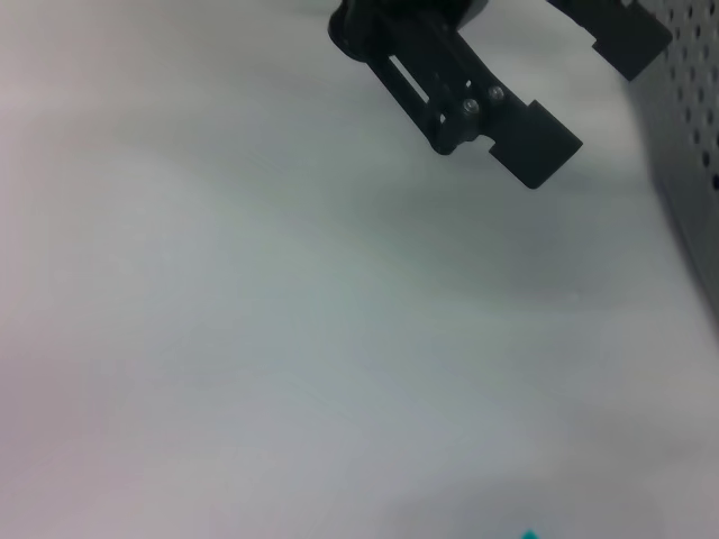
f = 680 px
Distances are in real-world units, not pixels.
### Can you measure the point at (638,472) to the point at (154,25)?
Looks like 0.270 m.

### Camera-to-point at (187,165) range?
0.275 m from the camera.

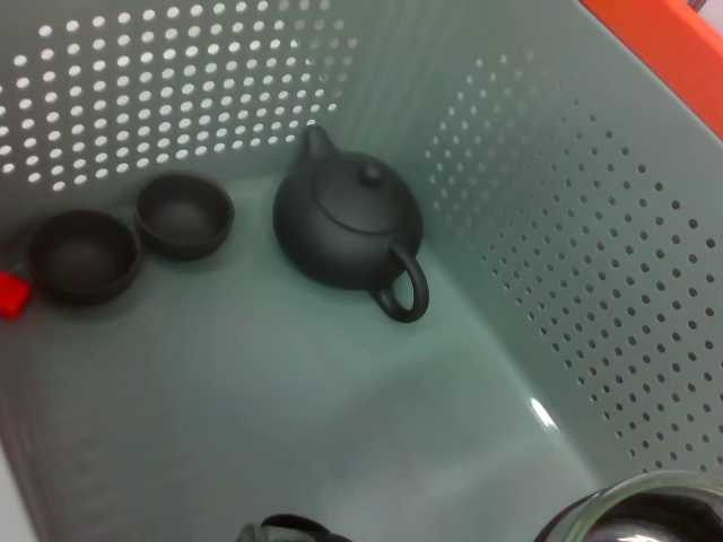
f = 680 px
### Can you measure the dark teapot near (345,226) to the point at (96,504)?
Looks like 0.163 m.

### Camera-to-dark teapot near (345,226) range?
0.337 m from the camera.

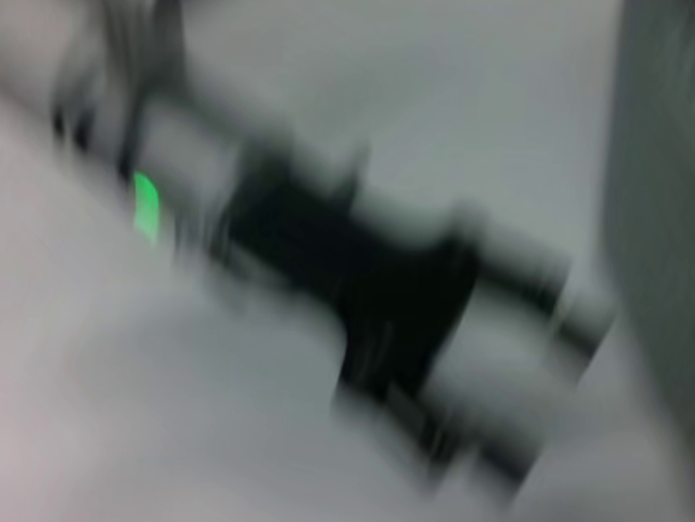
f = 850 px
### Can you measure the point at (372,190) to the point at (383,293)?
Looks like 0.192 m.

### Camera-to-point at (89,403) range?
0.417 m from the camera.

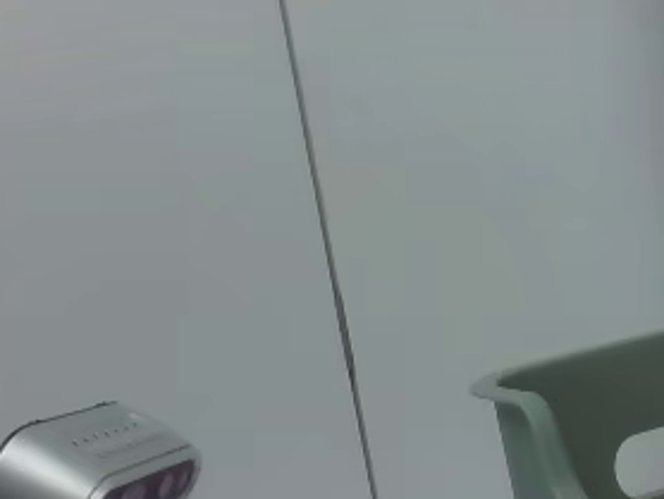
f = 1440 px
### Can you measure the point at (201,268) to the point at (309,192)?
Looks like 0.079 m.

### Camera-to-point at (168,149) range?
0.822 m from the camera.

